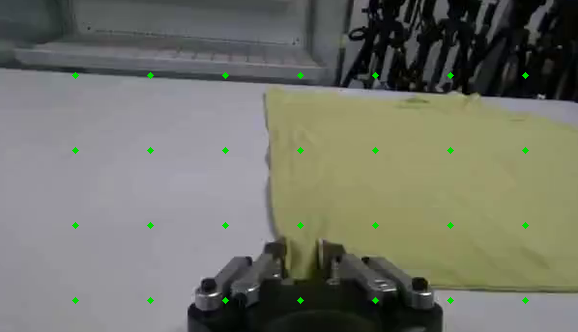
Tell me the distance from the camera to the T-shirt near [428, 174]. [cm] 35.1 cm
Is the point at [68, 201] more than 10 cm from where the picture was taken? yep
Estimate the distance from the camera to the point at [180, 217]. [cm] 24.6 cm
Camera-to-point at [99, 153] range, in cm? 31.8 cm
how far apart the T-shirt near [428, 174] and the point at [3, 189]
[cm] 39.8 cm
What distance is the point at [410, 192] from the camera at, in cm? 31.3 cm
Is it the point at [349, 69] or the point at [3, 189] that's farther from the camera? the point at [349, 69]
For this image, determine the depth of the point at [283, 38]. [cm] 133.9 cm
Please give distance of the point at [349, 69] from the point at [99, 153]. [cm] 125.1 cm
